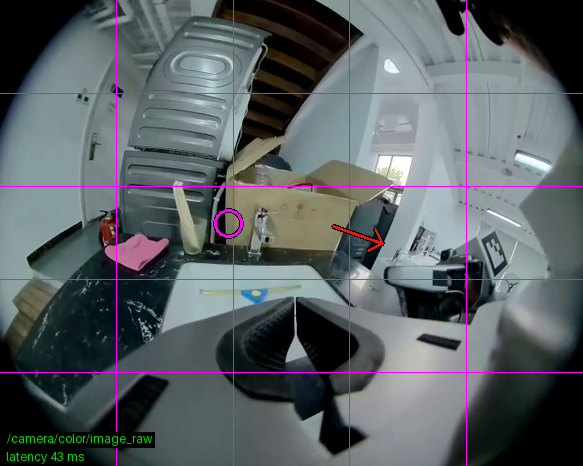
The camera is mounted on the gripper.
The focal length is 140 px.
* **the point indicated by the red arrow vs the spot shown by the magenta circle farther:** the point indicated by the red arrow
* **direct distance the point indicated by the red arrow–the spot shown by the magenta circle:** 1661 mm
